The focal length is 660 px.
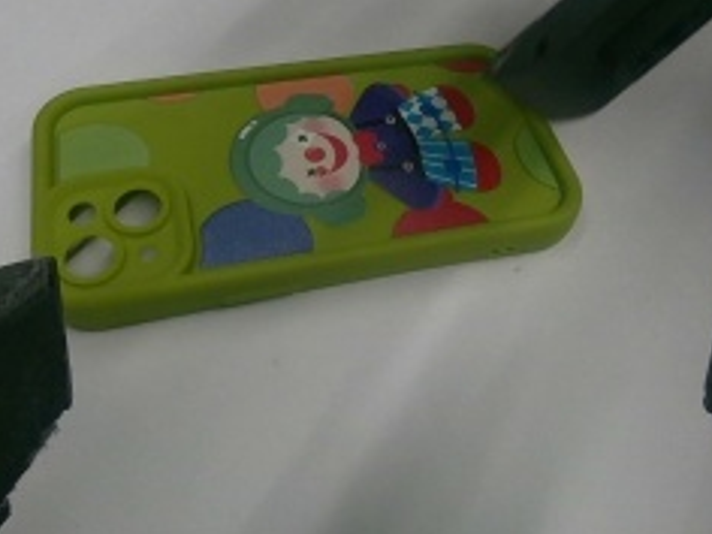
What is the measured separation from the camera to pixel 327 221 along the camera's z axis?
17.6 centimetres

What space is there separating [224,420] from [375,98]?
10.6 cm

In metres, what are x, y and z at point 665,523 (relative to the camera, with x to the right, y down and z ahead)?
(0.071, 0.059, 0.156)

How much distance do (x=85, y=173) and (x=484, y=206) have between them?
4.35 inches

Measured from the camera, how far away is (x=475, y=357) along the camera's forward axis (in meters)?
0.173

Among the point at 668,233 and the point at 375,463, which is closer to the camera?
the point at 375,463

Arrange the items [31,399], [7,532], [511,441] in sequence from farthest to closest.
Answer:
1. [511,441]
2. [7,532]
3. [31,399]

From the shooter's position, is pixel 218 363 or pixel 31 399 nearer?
pixel 31 399

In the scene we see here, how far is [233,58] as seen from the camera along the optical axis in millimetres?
220

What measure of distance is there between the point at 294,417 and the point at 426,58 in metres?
0.122

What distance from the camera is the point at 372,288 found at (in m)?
0.179

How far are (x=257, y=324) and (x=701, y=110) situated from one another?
171mm

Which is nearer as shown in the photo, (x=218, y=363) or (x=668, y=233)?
(x=218, y=363)

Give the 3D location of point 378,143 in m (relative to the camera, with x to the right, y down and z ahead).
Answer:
(0.007, -0.036, 0.192)

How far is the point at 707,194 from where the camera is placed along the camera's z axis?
0.209 meters

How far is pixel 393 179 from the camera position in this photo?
18.5 centimetres

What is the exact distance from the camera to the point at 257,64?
0.219 m

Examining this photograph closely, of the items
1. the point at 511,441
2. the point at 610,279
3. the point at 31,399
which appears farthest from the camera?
the point at 610,279

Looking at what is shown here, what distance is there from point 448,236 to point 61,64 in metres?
0.141

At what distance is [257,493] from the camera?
5.90 inches

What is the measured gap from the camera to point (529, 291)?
0.605ft

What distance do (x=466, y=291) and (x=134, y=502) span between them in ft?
0.324

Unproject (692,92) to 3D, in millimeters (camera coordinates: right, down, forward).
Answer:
(119, -62, 233)
